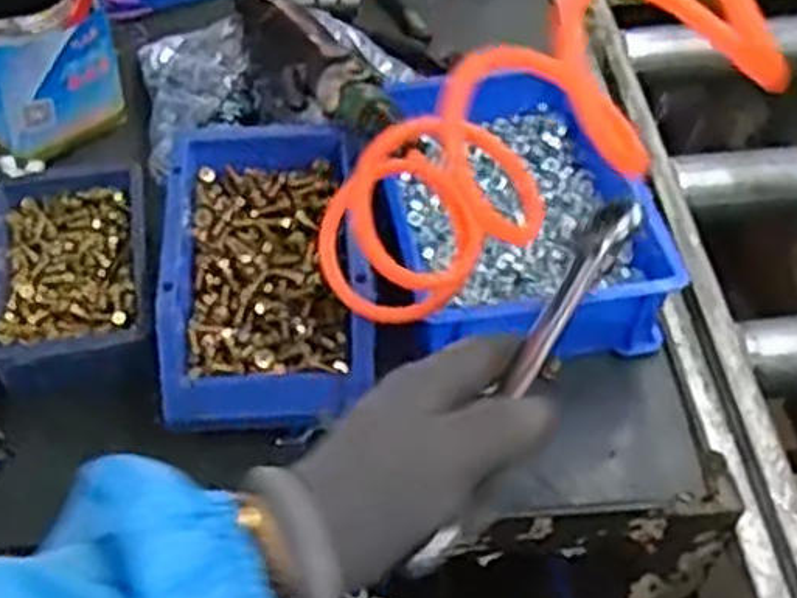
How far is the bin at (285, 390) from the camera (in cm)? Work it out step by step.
Opposite edges: (264, 125), (264, 429)
Physical span ≈ 17.5 cm
Apparent span = 429 - 125 = 304 px
Focal length ≈ 1030 px
Depth = focal length · physical span / apparent span = 1030 · 17.5 / 304 = 59.3 cm
